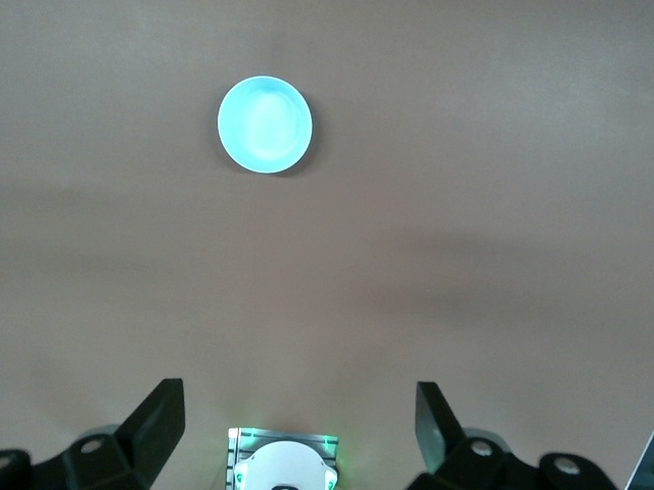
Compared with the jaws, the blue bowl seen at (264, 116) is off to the left.
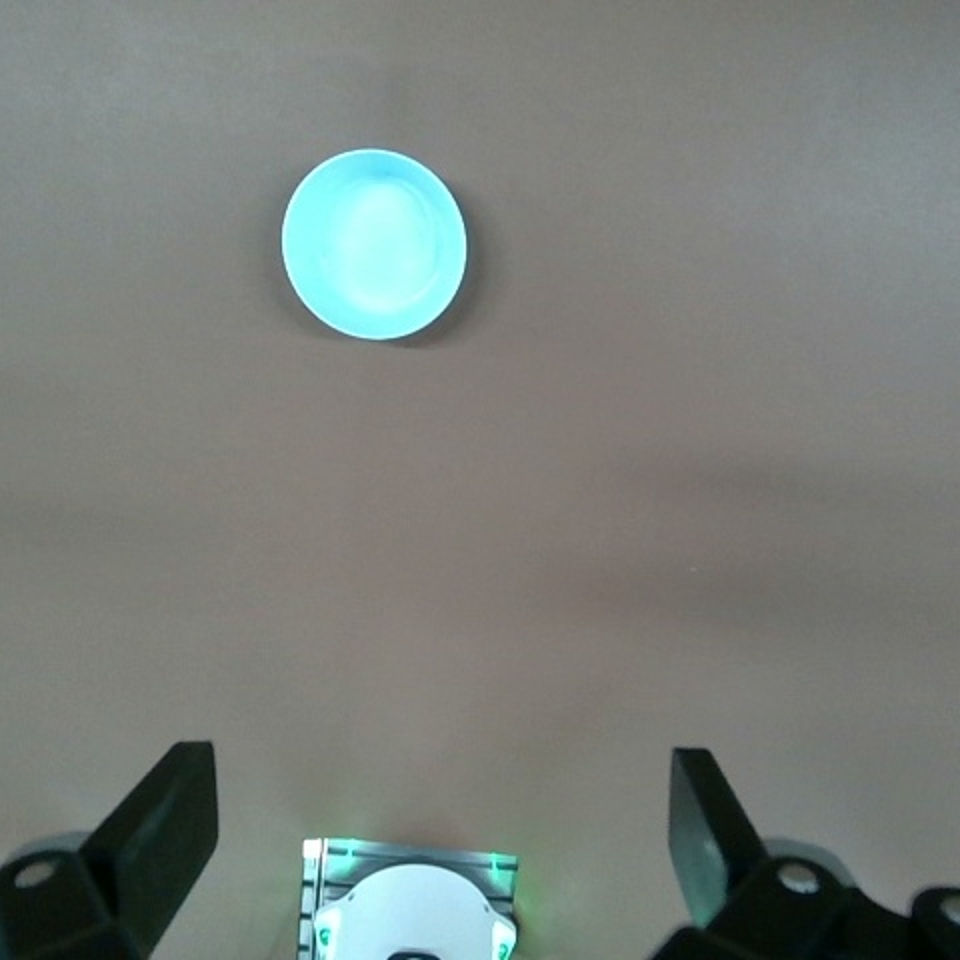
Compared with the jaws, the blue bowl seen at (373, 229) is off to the left.
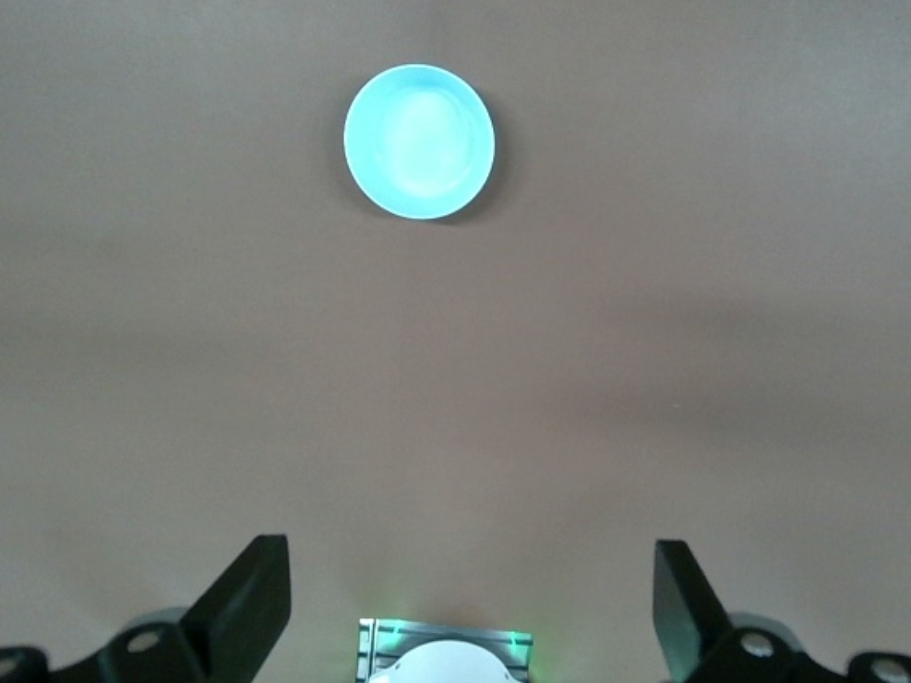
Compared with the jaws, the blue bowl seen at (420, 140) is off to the left.
